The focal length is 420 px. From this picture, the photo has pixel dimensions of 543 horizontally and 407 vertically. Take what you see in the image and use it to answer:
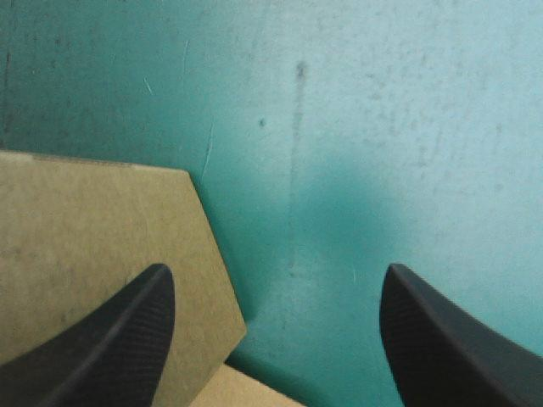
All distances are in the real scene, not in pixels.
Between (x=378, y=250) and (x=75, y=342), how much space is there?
0.624ft

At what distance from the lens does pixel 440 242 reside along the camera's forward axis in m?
0.235

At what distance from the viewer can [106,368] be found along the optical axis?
0.077 m

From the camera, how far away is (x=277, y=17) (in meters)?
0.247

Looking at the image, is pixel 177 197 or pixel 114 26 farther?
pixel 114 26

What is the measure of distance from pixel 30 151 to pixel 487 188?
0.918ft

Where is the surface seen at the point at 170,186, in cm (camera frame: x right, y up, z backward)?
(-5.3, -0.1, -22.3)

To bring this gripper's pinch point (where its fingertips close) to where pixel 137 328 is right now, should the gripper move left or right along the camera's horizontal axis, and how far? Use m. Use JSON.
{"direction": "left", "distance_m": 0.031}

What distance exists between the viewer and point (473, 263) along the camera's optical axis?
9.16 inches

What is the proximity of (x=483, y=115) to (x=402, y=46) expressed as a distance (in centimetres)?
5.8

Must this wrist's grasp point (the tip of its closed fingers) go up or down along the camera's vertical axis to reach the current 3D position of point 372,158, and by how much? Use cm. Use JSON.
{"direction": "up", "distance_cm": 4.6}

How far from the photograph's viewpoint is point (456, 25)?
231 mm

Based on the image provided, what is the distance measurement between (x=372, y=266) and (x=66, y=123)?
0.691ft

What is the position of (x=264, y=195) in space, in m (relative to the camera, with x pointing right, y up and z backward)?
(-0.004, -0.007, -0.252)

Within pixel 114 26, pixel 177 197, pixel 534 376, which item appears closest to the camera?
pixel 534 376

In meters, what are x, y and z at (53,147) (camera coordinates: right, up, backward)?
(-0.141, 0.023, -0.274)

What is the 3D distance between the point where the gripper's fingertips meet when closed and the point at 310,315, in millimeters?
136

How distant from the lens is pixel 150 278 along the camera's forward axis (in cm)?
10.6

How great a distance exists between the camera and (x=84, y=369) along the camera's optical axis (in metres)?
0.070

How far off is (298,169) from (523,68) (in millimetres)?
132

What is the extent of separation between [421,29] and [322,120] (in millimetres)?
73

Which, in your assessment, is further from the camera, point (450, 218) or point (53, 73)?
point (53, 73)

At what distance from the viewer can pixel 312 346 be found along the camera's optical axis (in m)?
0.249

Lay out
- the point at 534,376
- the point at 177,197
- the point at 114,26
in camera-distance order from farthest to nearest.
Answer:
the point at 114,26 > the point at 177,197 > the point at 534,376

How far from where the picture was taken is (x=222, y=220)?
0.257 m

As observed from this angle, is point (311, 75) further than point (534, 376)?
Yes

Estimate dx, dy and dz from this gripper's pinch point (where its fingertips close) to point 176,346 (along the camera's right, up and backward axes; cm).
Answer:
(-3.9, -3.4, -4.9)
